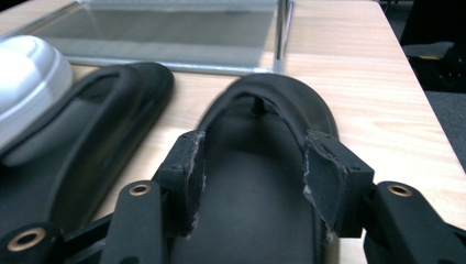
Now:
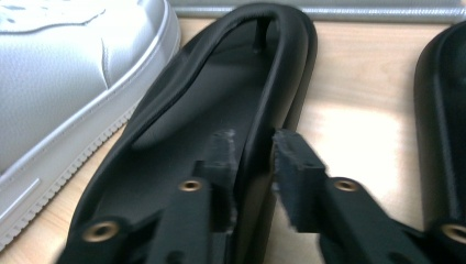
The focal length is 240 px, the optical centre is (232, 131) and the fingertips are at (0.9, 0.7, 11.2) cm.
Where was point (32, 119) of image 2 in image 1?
out of view
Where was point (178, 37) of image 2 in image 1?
[68, 81]
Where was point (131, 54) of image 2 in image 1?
[16, 94]
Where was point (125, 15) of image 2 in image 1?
[14, 65]
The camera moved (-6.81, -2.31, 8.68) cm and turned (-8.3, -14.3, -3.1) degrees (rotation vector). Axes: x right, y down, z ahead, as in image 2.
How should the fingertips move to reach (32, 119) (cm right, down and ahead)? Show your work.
In image 1: out of view, so can't triangulate
Estimated depth ≈ 14.0 cm
Right of the camera = (x − centre x) × depth ÷ focal length = (32 − 232) × 14.0 ÷ 240 = -11.7 cm
Down from the camera = (y − centre y) × depth ÷ focal length = (119 − 131) × 14.0 ÷ 240 = -0.7 cm
From the fingertips = (right, down, depth) − fingertips = (-11.7, -0.7, 14.0) − (0.9, 0.7, 11.2) = (-12.6, -1.4, 2.8) cm
Between the fingers? no
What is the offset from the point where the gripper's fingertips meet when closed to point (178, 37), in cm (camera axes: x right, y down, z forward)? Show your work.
In image 1: (68, 81)
Lens distortion: small
With the camera's turn undone = (68, 81) rotated by (8.3, 14.3, 3.1) degrees = (143, 45)
Shift in x = 143 − 178 = -35 px
Pixels from centre = 143 − 232 = -89 px
Depth = (focal length × move right − pixels from centre × move ahead) ÷ shift = (240 × (-6.81) − (-89) × 8.68) ÷ (-35) = (-1634.4 − (-772.52)) ÷ (-35) = -861.88 ÷ (-35) = 24.6 cm
Right of the camera = (x − centre x) × depth ÷ focal length = (178 − 232) × 24.6 ÷ 240 = -5.5 cm
Down from the camera = (y − centre y) × depth ÷ focal length = (37 − 131) × 24.6 ÷ 240 = -9.6 cm
From the fingertips = (right, down, depth) − fingertips = (-5.5, -9.6, 24.6) − (0.9, 0.7, 11.2) = (-6.4, -10.3, 13.4) cm
Between the fingers? no
